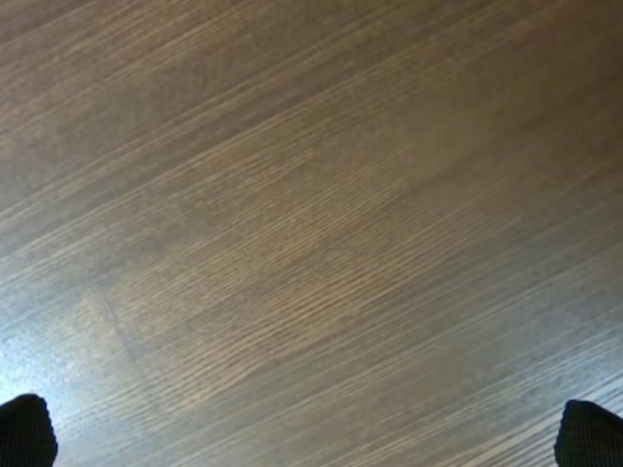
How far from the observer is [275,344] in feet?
1.106

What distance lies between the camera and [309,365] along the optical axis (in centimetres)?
33.7

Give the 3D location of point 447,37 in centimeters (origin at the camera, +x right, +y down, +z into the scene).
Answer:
(8.7, -12.6, 33.4)

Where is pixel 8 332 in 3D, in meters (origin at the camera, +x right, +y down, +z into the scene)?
(-0.199, 0.065, 0.338)

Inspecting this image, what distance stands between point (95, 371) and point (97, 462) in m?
0.061

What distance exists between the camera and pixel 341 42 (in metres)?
0.334

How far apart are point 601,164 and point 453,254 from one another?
111 millimetres

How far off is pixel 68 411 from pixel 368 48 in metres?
0.307

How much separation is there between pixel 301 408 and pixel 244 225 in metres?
0.124

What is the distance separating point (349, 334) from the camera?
0.337 m

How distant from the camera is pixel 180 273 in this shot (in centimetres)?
33.7

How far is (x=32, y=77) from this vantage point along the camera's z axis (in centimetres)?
33.5

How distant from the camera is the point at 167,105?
33.5 centimetres

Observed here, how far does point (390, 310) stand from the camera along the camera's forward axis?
1.104 ft

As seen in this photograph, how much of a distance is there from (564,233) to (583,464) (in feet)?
0.909

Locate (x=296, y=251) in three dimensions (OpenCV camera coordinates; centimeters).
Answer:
(-1.0, 1.1, 33.6)

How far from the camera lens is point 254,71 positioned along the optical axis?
1.097ft

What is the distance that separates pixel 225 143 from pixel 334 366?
16.0cm
